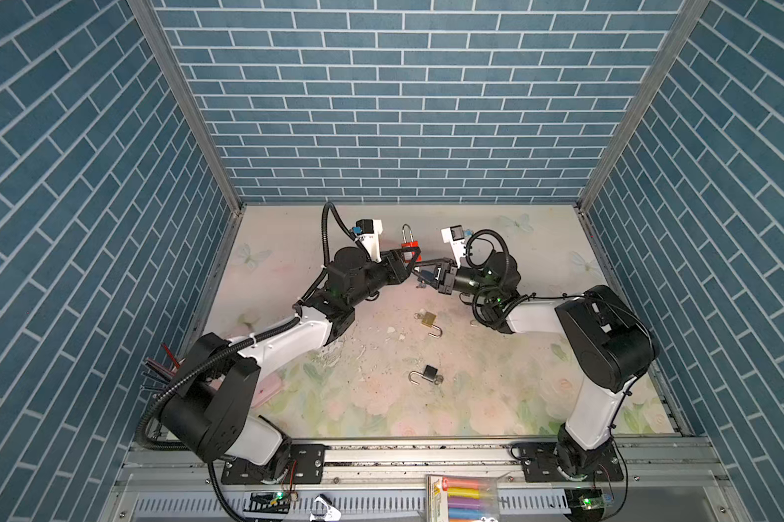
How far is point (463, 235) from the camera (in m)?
0.792
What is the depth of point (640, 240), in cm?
99.5
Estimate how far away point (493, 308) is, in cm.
75.5
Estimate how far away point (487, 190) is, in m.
1.241
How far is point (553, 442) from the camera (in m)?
0.775
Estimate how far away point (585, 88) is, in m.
0.963
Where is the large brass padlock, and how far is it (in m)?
(428, 317), 0.968 m
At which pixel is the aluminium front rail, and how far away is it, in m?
(696, 463), 0.773 m
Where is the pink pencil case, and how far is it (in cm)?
(272, 383), 82.9 cm
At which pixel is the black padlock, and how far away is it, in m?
(431, 373), 0.864 m
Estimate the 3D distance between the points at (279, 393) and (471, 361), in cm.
46.0
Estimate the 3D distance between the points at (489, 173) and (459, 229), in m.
0.459
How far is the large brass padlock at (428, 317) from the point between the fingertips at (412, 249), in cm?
24.3
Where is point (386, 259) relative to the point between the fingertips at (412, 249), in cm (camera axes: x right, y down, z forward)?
-5.5, 1.8, -9.4
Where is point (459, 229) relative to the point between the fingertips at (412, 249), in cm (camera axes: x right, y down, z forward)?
10.0, -4.3, -2.8
